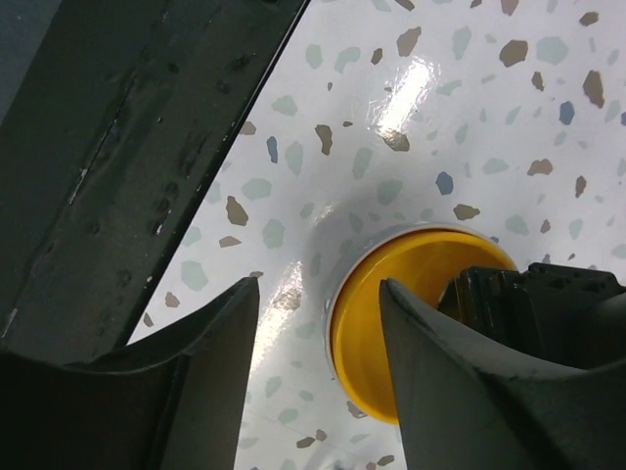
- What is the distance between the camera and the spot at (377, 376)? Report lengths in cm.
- ~22.4 cm.
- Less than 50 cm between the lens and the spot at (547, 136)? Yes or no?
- Yes.
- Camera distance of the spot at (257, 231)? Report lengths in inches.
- ~9.9 in.
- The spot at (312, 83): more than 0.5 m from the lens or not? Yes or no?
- No.
